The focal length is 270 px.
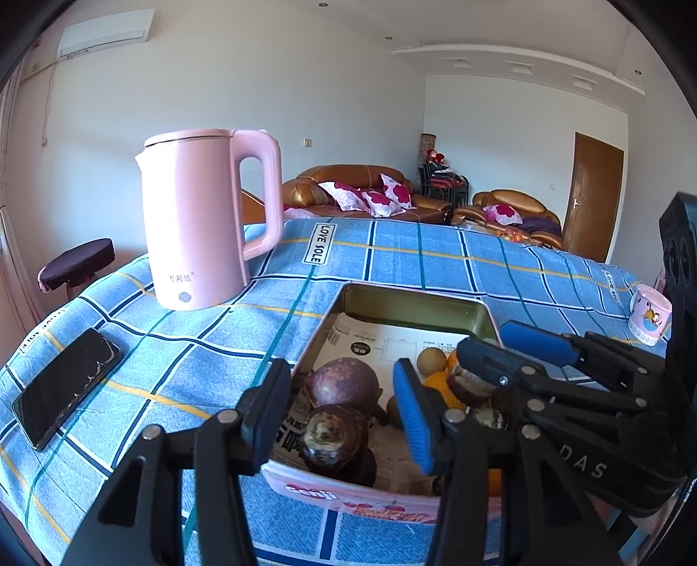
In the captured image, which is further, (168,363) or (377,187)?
(377,187)

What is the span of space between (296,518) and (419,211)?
317.1 centimetres

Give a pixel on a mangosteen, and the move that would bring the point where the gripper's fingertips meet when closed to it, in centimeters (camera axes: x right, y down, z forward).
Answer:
[330,430], offset (-0.5, 2.8, -1.6)

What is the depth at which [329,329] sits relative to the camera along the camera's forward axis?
242mm

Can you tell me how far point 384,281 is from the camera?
1.178ft

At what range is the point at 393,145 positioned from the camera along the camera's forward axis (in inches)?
133.23

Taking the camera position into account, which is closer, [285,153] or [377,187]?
[285,153]

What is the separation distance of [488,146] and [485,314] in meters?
4.378

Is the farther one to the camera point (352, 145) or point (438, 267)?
point (352, 145)

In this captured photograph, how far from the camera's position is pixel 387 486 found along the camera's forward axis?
0.132 m

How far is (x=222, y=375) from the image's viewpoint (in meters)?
0.207

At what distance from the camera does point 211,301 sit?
302 millimetres

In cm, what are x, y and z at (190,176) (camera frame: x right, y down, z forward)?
(-16.6, -13.4, 23.7)

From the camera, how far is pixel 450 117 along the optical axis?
3396mm

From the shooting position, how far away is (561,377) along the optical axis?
0.202 metres

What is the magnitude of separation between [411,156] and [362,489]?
449.2 cm

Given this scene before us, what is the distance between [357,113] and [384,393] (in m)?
3.464

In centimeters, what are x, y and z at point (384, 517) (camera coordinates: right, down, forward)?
(2.4, 12.1, 10.9)
